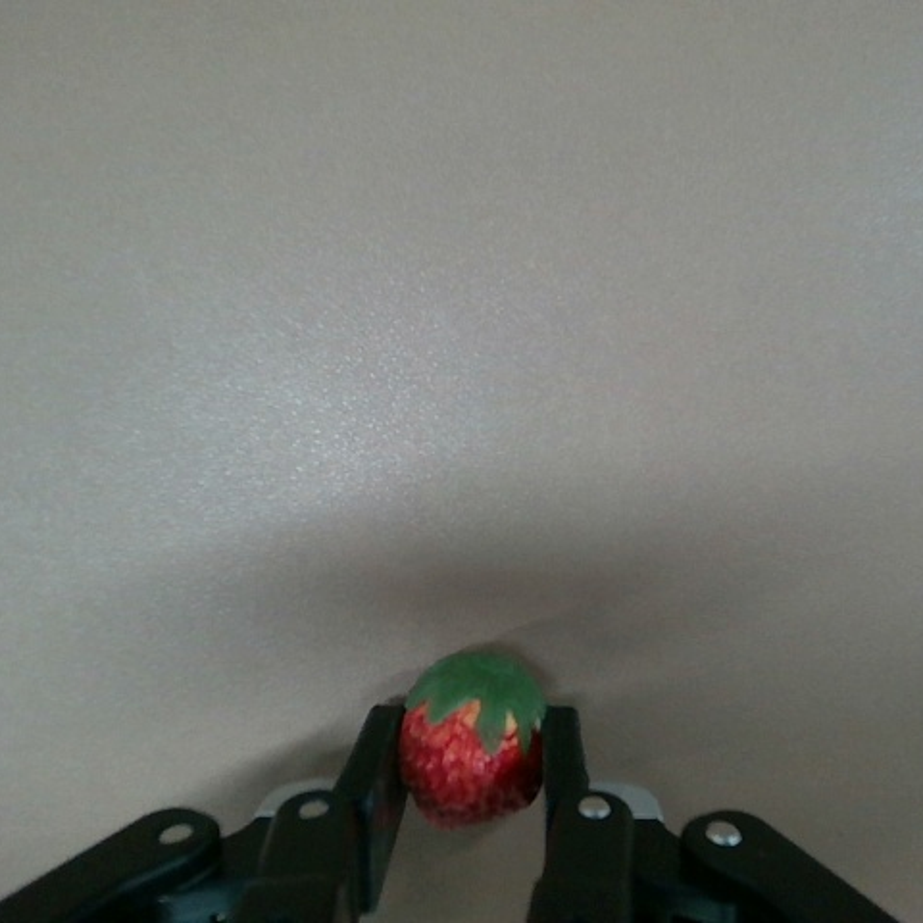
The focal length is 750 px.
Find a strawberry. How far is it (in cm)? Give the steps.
Position in the image: (470, 741)
Opposite edges: (473, 650), (473, 822)
Apparent size = 822 − 650 = 172 px
Real size ≈ 3.1 cm
Depth = focal length × real size ÷ apparent size = 750 × 3.1 ÷ 172 = 13.5 cm
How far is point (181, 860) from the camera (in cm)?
10.3
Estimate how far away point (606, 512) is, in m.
0.168
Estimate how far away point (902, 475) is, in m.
0.175
